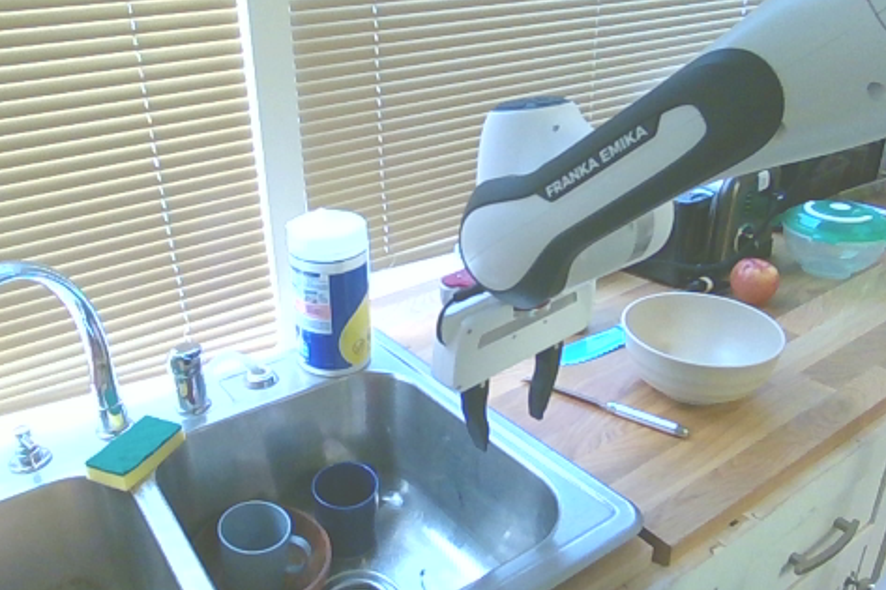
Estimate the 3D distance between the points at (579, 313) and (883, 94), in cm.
40.9
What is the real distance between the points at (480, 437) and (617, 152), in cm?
38.3
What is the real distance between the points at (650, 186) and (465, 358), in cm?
27.9
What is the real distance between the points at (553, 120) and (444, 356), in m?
0.227
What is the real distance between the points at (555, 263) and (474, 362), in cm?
20.1
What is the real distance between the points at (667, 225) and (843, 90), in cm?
20.7
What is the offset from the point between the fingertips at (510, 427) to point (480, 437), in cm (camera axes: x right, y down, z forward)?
-3.8, 0.1, -3.8
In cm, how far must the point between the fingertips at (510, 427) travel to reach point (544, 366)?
7.5
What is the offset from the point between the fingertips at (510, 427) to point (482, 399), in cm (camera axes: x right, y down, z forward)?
-4.0, -4.1, -6.2
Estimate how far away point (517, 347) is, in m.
0.716
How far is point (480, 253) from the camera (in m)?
0.543
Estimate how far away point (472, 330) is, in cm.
66.8
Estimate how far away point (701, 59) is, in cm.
41.8
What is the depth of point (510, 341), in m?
0.707
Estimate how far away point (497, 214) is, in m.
0.529
